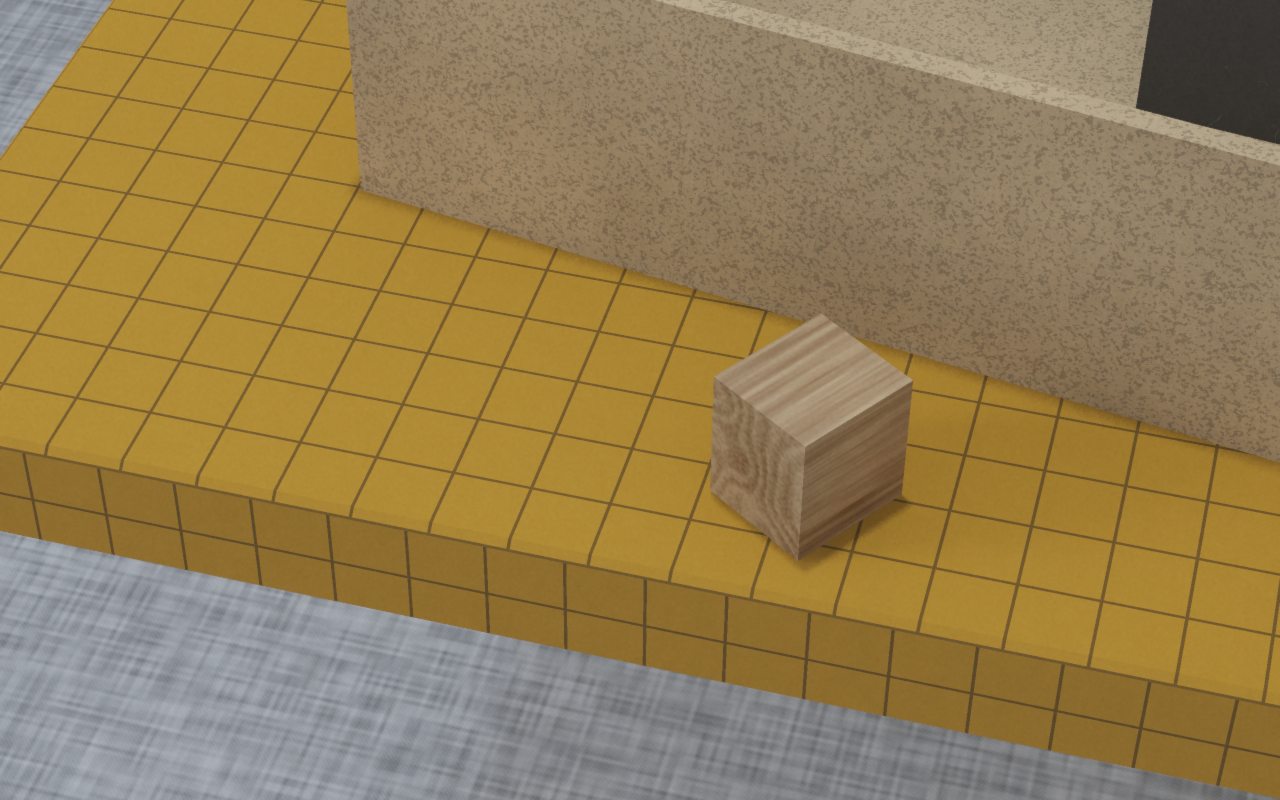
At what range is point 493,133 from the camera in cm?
62.6

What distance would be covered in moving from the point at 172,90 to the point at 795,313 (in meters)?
0.17

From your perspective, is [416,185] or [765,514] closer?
[765,514]

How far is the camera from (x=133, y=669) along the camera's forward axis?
1.68 meters

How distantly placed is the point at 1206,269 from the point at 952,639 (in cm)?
9.1

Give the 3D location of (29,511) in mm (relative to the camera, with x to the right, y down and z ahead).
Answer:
(-132, 24, 605)

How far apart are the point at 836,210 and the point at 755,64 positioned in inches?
1.49

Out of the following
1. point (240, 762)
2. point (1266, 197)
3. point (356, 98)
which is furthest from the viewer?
point (240, 762)

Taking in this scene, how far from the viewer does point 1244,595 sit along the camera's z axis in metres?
0.56

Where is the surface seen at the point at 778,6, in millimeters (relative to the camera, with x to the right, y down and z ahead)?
(35, -99, 706)

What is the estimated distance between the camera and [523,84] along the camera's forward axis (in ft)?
2.01

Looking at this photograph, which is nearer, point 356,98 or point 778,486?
point 778,486

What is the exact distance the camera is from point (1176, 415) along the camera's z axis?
59.4cm

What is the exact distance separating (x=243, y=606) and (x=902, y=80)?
1199 mm

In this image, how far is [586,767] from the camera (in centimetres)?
162.4

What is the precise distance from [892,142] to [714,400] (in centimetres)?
6.7

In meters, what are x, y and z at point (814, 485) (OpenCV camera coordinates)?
(0.035, 0.017, 0.557)

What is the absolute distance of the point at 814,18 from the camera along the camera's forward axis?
70.2 centimetres

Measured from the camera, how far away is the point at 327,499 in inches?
22.84

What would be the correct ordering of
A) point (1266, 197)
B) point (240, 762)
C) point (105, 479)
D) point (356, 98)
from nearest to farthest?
1. point (1266, 197)
2. point (105, 479)
3. point (356, 98)
4. point (240, 762)

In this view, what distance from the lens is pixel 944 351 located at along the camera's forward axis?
610 mm

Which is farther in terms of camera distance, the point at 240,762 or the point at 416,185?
the point at 240,762

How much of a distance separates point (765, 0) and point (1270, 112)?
0.427ft
